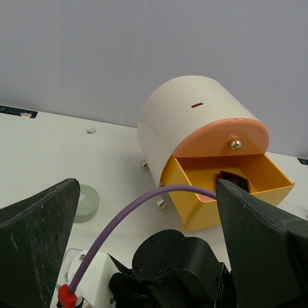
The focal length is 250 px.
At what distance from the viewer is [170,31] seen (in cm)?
60.0

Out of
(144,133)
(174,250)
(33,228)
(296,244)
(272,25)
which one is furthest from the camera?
(272,25)

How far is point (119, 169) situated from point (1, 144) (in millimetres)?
280

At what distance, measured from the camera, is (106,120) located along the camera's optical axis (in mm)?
752

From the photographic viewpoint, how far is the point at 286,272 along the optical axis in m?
0.069

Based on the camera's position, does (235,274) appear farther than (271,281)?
Yes

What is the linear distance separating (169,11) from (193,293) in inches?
22.43

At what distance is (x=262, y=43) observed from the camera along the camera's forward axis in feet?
2.073

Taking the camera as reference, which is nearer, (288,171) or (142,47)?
(142,47)

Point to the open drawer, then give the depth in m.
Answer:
[199,211], 0.390 m

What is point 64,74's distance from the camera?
2.135ft

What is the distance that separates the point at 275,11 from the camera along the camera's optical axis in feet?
1.919

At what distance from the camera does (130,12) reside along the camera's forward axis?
0.569 m

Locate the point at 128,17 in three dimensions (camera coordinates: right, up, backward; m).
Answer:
(-0.058, 0.312, -0.573)

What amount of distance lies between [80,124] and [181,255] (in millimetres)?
577

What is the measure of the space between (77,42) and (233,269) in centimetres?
62.2

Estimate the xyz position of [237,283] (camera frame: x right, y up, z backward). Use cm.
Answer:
(3.7, -5.8, -11.1)

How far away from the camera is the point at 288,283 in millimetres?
69
